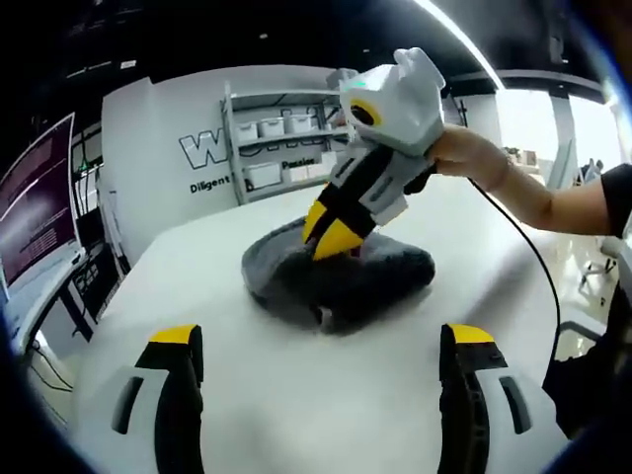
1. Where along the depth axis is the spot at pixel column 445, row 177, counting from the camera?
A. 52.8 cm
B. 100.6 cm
B
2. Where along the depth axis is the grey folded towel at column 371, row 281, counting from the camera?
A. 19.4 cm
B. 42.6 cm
A
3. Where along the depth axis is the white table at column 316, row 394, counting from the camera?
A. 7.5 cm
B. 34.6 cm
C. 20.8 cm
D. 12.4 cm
D
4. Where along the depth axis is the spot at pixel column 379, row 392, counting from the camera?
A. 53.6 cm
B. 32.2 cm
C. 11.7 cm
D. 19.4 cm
C
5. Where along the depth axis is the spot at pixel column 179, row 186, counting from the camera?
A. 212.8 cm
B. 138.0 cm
A
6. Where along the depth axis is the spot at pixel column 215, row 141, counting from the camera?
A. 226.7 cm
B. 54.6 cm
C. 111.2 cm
A
